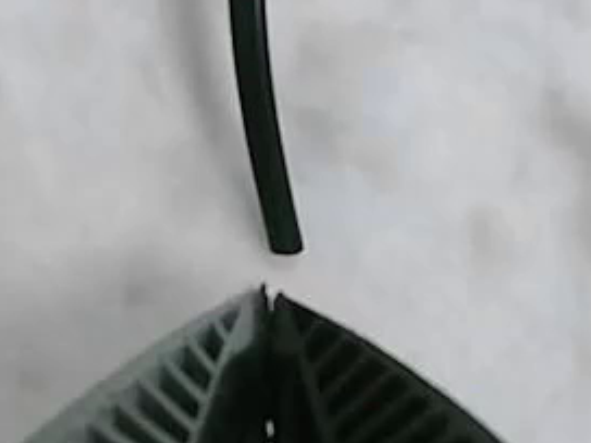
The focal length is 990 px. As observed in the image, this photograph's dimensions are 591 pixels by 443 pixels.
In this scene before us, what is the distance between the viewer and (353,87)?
0.424ft

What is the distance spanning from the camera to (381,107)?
0.129 meters

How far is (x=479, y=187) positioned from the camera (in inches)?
5.00

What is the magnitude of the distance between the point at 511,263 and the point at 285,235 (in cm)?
2.9

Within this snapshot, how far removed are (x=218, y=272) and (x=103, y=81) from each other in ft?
0.099

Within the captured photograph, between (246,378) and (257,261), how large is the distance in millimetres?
19

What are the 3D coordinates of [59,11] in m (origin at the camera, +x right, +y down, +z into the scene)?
(-0.032, -0.029, 0.134)

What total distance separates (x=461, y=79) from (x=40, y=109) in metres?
0.057

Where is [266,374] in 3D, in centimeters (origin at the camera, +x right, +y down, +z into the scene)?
(-0.3, 1.8, 12.1)

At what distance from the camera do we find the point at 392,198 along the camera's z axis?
0.421 feet

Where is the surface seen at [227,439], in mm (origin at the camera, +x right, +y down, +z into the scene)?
(-7, 23, 107)

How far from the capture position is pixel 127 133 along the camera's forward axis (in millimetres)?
133

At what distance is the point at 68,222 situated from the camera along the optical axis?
0.436ft

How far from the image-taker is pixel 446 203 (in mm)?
127

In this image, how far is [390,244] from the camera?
12.8 centimetres

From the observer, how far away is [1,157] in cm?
13.4

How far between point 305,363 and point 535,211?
0.038m
